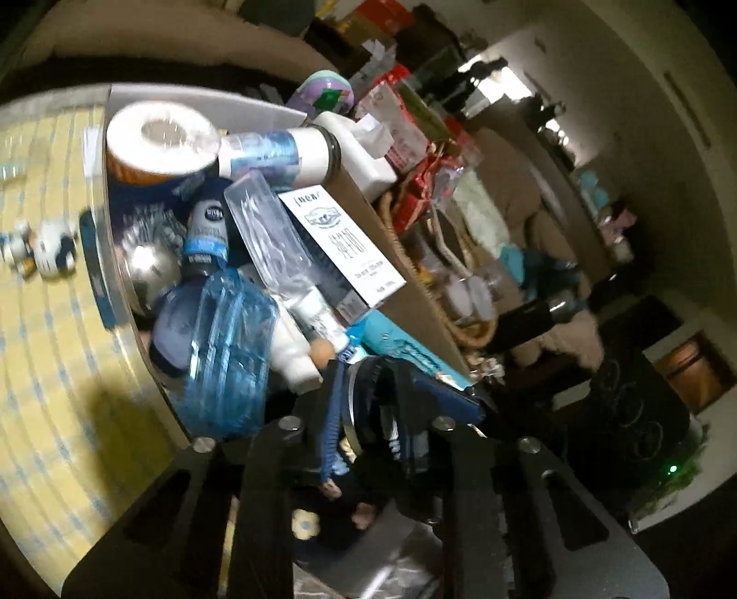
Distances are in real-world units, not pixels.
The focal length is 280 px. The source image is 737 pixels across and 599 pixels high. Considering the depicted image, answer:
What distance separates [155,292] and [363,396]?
15.4 centimetres

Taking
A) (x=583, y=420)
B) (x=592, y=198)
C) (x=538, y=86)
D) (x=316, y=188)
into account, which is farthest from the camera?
(x=538, y=86)

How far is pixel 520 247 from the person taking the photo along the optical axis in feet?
4.618

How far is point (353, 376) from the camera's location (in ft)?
0.369

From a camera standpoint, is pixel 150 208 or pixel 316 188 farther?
pixel 316 188

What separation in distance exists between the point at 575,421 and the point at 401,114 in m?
0.506

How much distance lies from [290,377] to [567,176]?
1.997m

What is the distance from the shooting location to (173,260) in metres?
0.168

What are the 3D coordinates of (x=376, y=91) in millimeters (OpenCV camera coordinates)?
(20, -397, 443)

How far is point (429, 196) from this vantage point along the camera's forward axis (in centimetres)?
47.5

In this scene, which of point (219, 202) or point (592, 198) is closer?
point (219, 202)

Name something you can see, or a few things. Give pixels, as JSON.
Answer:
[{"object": "clear blue bottle", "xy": [226, 360]}]

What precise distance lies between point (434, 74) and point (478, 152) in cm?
218.2

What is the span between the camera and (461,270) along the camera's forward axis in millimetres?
391

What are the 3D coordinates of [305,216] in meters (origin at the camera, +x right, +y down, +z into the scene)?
(-0.051, -0.068, 0.231)

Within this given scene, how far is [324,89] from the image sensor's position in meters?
0.444

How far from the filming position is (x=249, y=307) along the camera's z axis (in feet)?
0.483

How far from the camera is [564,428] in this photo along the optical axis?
134mm
